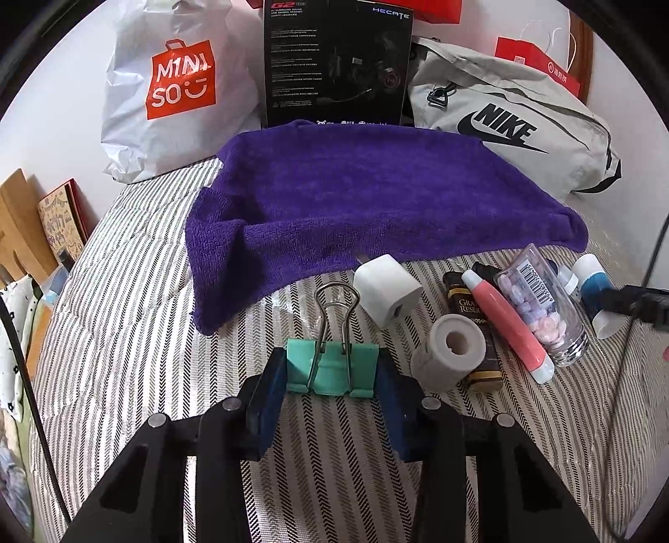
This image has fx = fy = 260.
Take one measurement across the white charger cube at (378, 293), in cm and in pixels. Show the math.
True size: about 3.1 cm
Endpoints: (362, 307), (406, 271)
Size in pixels = sqrt((406 - 362)^2 + (307 - 271)^2) = 57 px
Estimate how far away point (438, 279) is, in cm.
16.3
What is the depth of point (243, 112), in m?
0.27
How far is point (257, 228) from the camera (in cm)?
13.2
